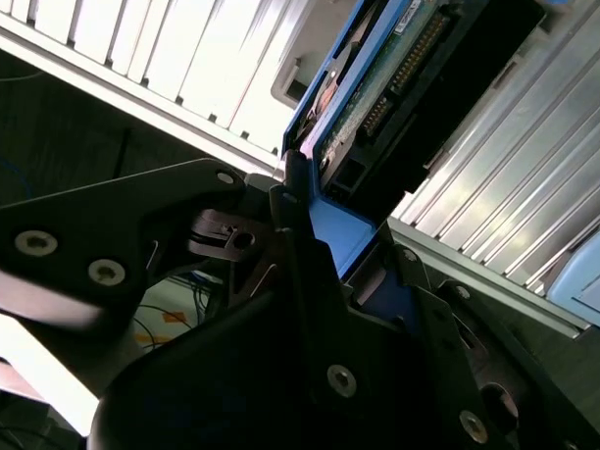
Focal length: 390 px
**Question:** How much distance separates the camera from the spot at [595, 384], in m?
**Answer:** 1.915m

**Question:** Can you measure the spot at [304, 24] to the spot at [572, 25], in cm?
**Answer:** 26.4cm

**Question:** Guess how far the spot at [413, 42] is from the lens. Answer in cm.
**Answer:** 11.1cm

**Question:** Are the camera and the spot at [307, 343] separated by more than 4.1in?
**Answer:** nope

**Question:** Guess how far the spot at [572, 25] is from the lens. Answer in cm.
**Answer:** 37.7cm

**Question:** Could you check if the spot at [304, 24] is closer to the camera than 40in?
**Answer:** yep

